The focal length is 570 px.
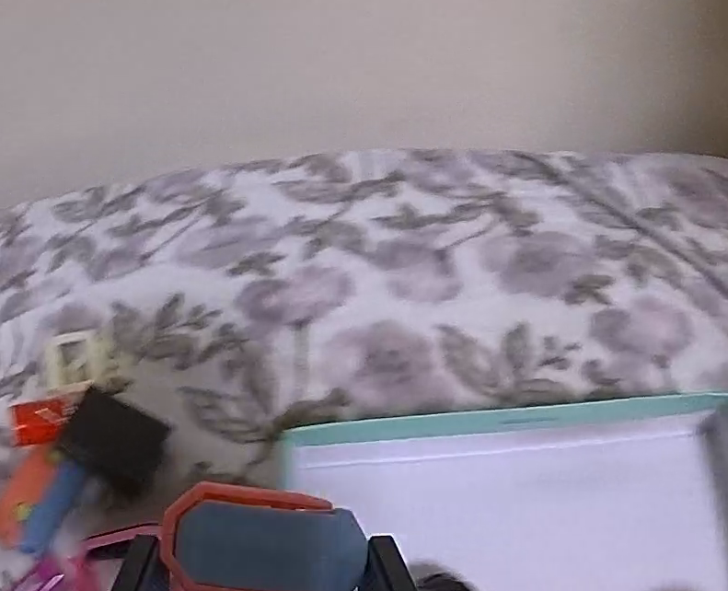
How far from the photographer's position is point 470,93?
0.428 meters

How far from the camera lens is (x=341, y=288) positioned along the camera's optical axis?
13.61 inches

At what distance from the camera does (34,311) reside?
0.357m

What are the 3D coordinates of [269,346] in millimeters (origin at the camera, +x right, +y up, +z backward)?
(-54, -29, -322)

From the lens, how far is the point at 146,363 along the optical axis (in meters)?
0.323

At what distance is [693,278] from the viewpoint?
0.329m

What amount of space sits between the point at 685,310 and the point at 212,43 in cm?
37.9

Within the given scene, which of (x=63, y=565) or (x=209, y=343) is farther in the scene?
(x=209, y=343)

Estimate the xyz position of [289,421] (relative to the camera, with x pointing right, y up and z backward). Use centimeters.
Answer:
(-3.8, -6.5, -28.7)

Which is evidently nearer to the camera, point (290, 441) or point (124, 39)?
point (290, 441)

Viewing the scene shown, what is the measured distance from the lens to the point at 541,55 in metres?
0.402

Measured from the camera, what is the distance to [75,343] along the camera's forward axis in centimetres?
31.1

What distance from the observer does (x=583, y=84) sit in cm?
41.5

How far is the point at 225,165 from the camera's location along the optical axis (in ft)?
1.505

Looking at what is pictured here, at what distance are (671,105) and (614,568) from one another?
1.233 feet

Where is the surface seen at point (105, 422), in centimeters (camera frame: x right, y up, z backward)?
(-12.5, -6.0, -25.0)

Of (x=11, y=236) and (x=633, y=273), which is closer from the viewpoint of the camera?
(x=633, y=273)

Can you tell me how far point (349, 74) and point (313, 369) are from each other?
0.244 m

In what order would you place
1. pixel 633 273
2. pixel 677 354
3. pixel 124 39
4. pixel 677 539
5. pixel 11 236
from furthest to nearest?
pixel 11 236
pixel 124 39
pixel 633 273
pixel 677 354
pixel 677 539

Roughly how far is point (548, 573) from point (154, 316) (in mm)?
276

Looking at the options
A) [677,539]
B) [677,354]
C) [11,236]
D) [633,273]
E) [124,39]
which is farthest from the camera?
[11,236]

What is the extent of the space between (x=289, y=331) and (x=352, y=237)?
0.086 m

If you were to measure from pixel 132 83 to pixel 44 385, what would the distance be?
26.0 centimetres
